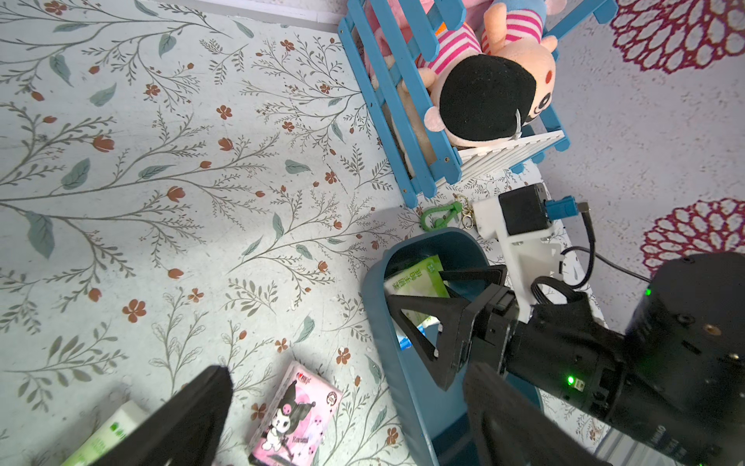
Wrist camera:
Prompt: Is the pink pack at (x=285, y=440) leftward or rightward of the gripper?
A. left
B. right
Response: A

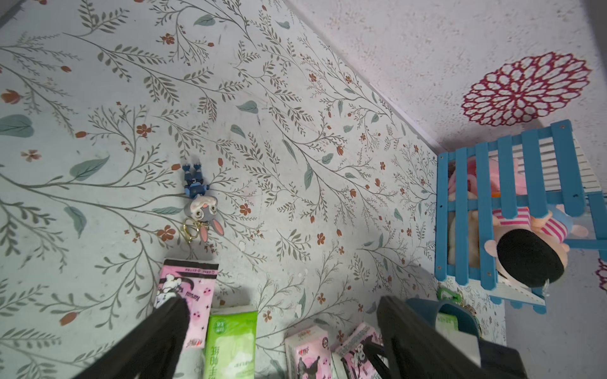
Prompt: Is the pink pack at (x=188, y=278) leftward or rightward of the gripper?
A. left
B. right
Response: A

